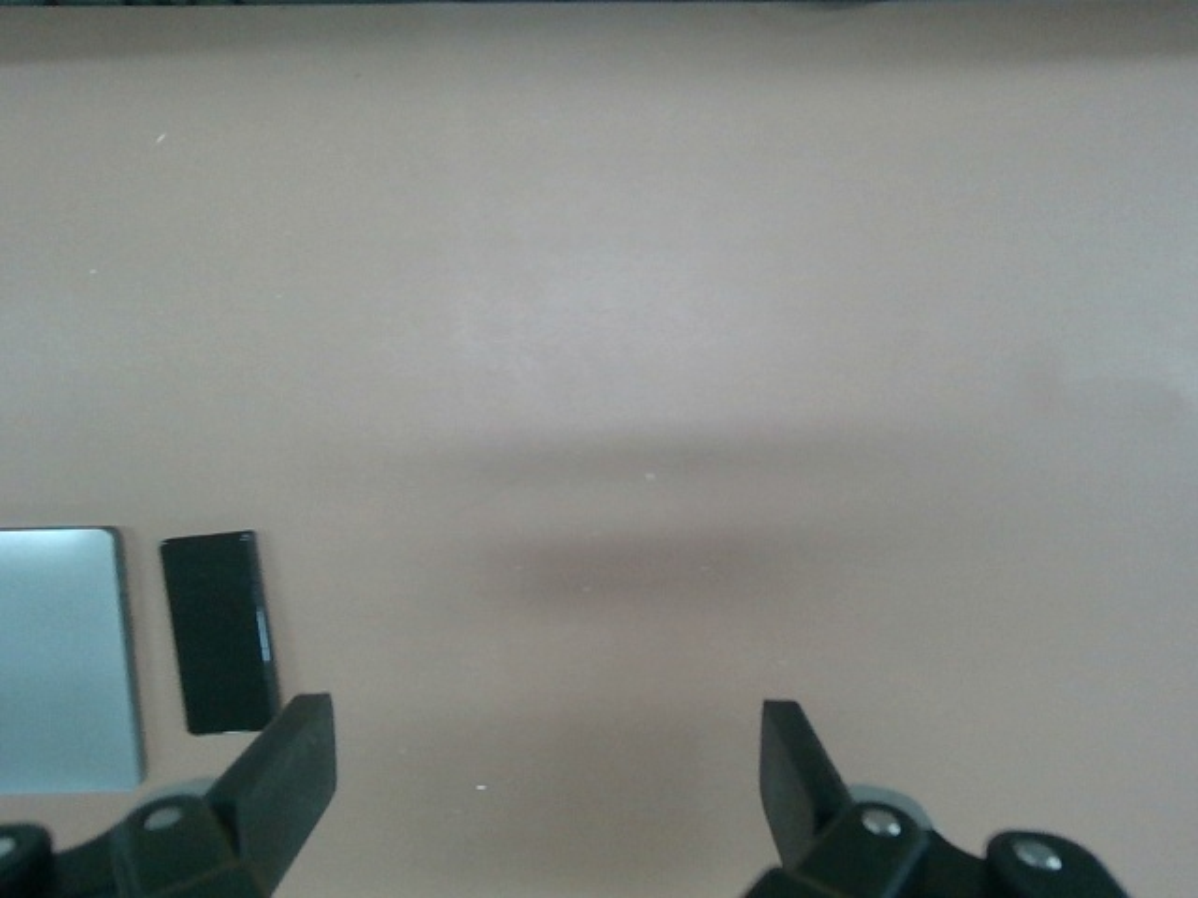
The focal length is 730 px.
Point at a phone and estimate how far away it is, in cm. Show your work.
Position in the image: (214, 571)
Edge pixels: (206, 535), (236, 731)
Span in pixels = √((236 − 206)² + (731 − 535)²) = 198 px
Actual span ≈ 15.8 cm
Depth = focal length × actual span / span in pixels = 730 × 15.8 / 198 = 58.3 cm
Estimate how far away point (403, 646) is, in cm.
56.2
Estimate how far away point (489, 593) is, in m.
0.557
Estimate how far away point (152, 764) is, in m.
0.573
